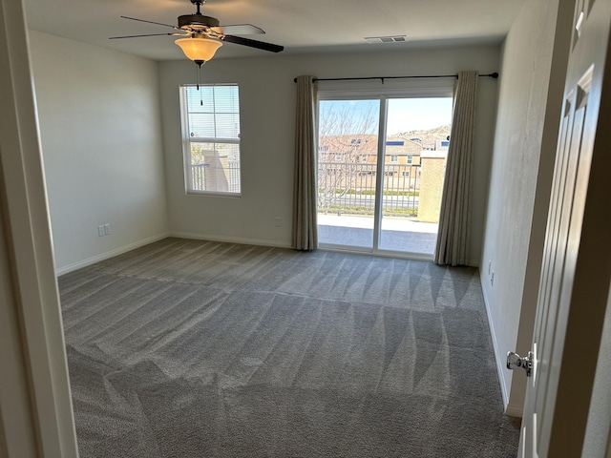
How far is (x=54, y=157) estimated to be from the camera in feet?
14.1

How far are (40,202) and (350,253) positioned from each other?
4930 mm

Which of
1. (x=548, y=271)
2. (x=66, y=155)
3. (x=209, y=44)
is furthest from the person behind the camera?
(x=66, y=155)

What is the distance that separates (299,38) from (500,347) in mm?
3370

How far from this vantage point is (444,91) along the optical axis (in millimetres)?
4719

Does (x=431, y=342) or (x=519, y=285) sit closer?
(x=519, y=285)

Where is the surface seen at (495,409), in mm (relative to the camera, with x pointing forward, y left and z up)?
(2314, -1081, -1032)

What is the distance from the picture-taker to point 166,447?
202 cm

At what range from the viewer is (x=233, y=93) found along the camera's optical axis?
5.50m

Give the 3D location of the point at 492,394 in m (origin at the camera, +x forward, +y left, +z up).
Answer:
(2.46, -1.13, -1.00)

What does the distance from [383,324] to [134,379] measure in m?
1.91

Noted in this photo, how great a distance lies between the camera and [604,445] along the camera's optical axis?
54 cm

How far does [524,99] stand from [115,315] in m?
3.52

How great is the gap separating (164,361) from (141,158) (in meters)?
3.57

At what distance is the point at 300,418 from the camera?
2.24 metres

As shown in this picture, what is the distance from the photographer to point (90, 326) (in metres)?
3.26

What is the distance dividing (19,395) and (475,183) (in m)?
4.86

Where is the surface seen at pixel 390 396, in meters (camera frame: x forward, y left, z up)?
(2.43, -0.51, -1.01)

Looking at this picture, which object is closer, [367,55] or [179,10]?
[179,10]

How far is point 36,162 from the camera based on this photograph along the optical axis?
1.90 feet

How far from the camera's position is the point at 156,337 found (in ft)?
10.2

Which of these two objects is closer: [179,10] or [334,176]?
[179,10]

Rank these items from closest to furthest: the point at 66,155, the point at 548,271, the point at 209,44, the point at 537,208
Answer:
the point at 548,271 < the point at 537,208 < the point at 209,44 < the point at 66,155
